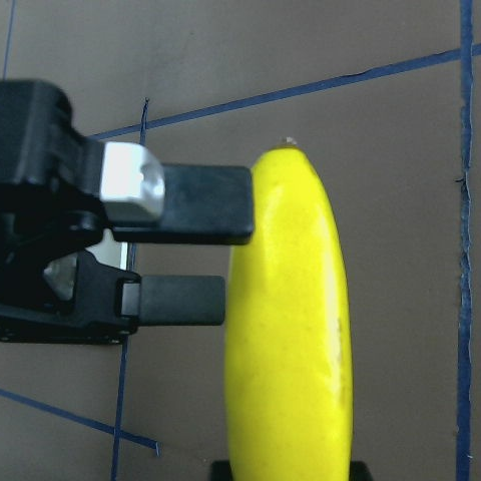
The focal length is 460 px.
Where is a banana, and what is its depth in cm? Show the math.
Position in the image: (288, 356)
Edge pixels: (226, 312), (348, 312)
Span in pixels = 348 - 226 = 122 px
Actual span: about 3.7 cm
Distance = focal length * actual span / span in pixels = 460 * 3.7 / 122 = 14.0 cm
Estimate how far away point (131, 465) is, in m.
0.56
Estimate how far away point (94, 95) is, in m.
0.70
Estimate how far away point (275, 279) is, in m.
0.14
